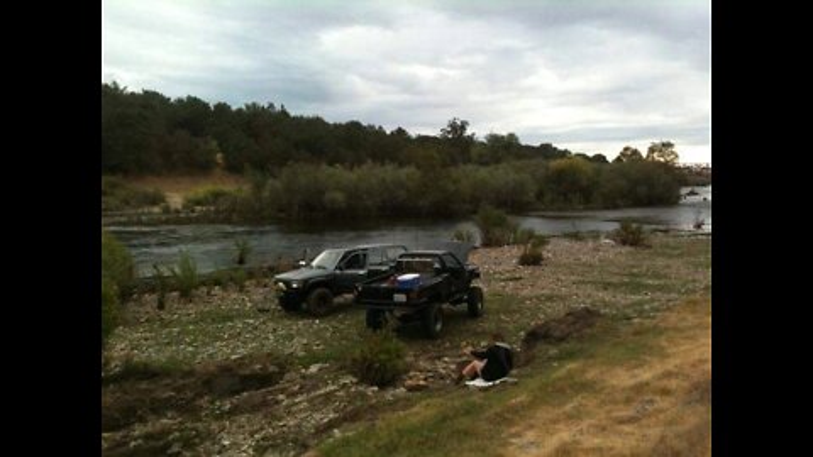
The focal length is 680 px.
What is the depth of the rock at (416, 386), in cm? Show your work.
Opposite edges: (403, 385), (429, 385)
Real span ~ 40.4 cm
Span in pixels = 429 - 403 = 26 px
Depth = focal length * real span / span in pixels = 680 * 40.4 / 26 = 1056.6 cm
